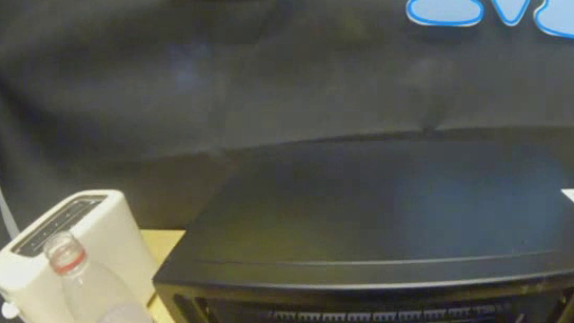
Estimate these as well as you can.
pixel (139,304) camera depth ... 23.1 cm
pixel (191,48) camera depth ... 48.8 cm
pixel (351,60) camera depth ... 46.2 cm
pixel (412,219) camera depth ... 20.9 cm
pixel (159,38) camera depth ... 48.5 cm
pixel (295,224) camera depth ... 22.8 cm
